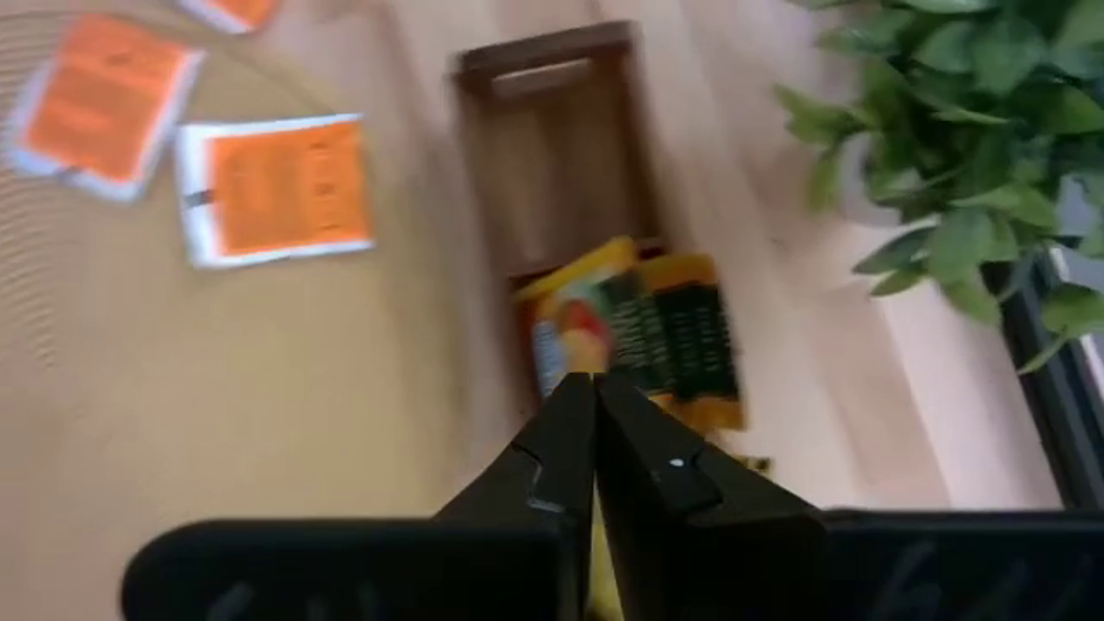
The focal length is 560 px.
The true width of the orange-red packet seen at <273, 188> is 8.7 centimetres.
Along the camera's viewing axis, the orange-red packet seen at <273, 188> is 25.9 centimetres out.
